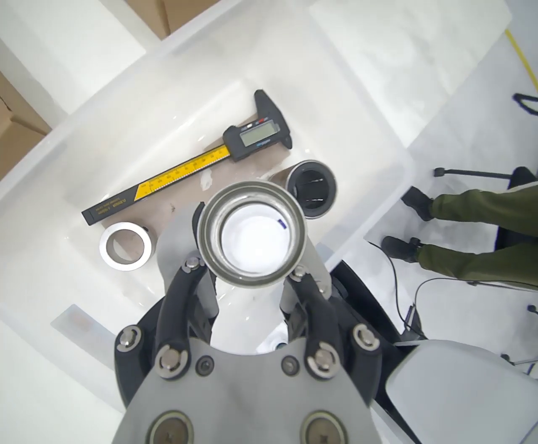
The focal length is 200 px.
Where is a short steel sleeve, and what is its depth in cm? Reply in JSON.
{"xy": [205, 239], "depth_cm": 9.3}
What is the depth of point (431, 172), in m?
1.161
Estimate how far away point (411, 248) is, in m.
1.055
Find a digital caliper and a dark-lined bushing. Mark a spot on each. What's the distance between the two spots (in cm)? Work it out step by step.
Digital caliper: pixel (190, 163), depth ≈ 21.1 cm
Dark-lined bushing: pixel (311, 194), depth ≈ 18.9 cm
Difference across the image ≈ 12.6 cm
Depth difference = 21.1 − 18.9 = 2.2 cm
Total distance = √(difference across the image² + depth difference²) = √(12.6² + 2.2²) = 12.8 cm
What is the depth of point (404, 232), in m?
1.135
